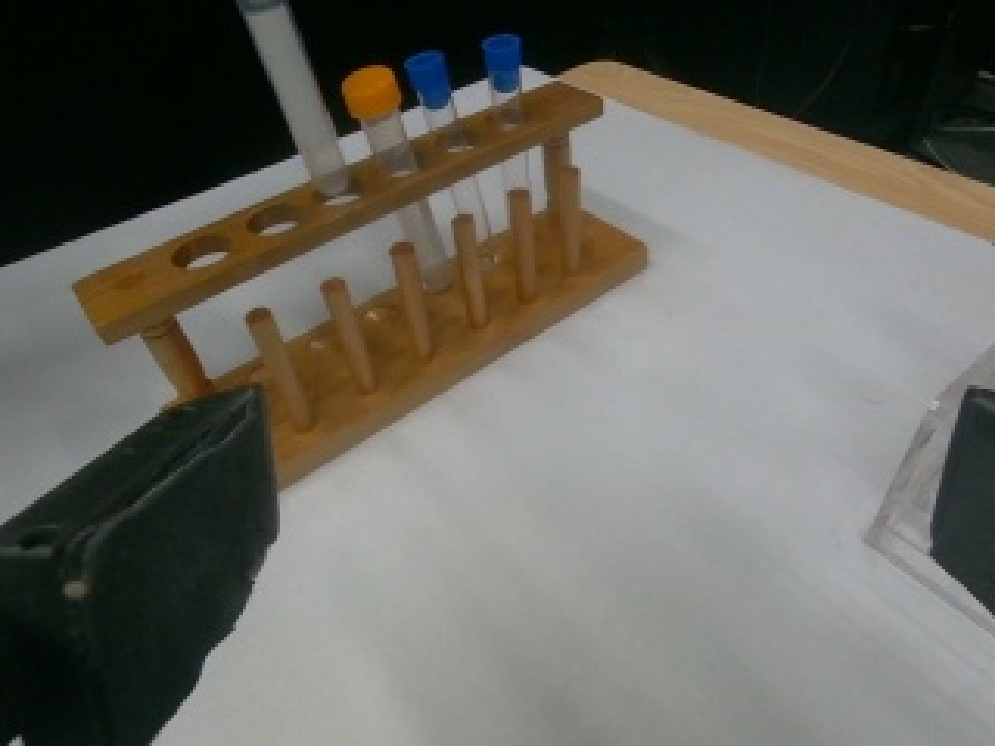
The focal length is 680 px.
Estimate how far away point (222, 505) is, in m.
0.075
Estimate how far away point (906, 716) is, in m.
0.200
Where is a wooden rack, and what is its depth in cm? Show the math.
Location: (349, 374)
Endpoints: (175, 385), (585, 212)
Apparent span = √((585 - 175)² + (385 - 212)²) = 445 px
True span ≈ 19.4 cm
Distance = focal length · true span / apparent span = 680 · 19.4 / 445 = 29.6 cm
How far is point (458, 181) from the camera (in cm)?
29.5
